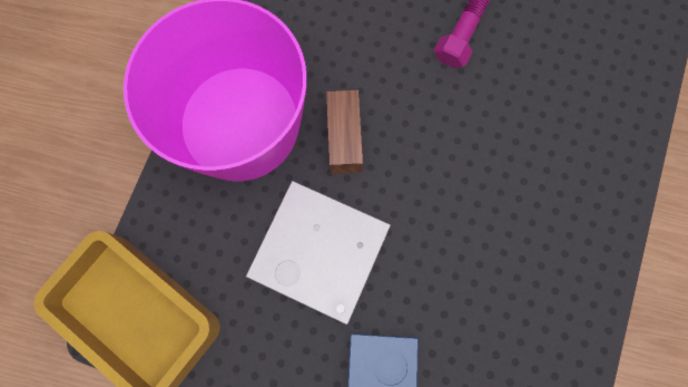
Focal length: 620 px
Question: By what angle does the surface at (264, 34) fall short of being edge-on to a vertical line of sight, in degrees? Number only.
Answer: 7

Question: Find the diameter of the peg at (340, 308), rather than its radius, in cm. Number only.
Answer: 0.6

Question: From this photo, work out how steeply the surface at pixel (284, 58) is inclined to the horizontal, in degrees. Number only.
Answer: 82

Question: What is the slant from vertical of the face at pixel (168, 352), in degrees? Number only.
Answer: 90

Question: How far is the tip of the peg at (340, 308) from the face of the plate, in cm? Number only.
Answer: 2.1

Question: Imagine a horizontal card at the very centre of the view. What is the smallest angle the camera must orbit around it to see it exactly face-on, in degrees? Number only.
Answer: 11

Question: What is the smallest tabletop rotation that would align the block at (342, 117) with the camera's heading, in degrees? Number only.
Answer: 2

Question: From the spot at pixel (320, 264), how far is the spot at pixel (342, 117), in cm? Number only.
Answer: 11.3

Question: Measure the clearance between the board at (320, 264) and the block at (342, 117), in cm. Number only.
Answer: 1.9

